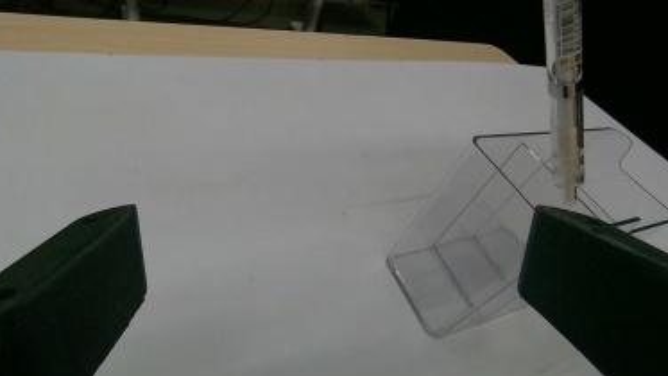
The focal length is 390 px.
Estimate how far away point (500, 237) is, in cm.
17.5
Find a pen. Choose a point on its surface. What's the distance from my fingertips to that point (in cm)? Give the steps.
Where the fingertips would meet: pixel (341, 237), depth ≈ 11.2 cm
Pen: pixel (563, 34), depth ≈ 14.5 cm
Forward = object depth - fingertip depth = 14.5 - 11.2 = 3.3 cm
Right of the fingertips ≈ 8.7 cm
Down from the fingertips ≈ -7.4 cm
Distance = √(forward² + right² + down²) = √(3.3² + 8.7² + (-7.4)²) = 11.9 cm
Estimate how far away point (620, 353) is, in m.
0.069
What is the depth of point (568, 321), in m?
0.079
